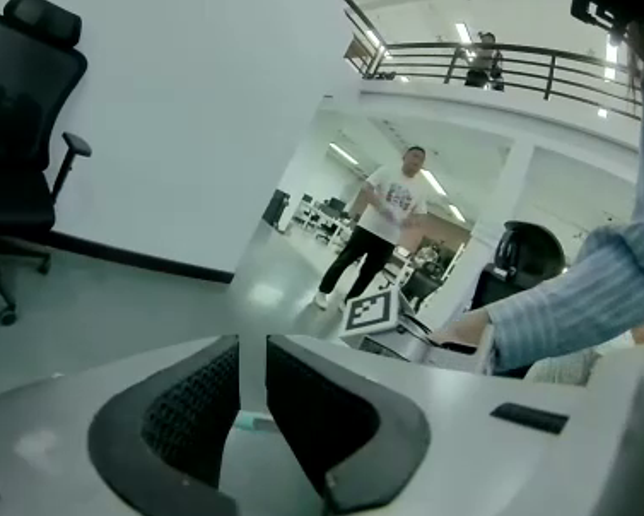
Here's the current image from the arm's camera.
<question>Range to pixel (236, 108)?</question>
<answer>around 4.1ft</answer>
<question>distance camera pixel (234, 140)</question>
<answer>around 4.4ft</answer>
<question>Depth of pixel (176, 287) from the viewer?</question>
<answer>around 4.8ft</answer>
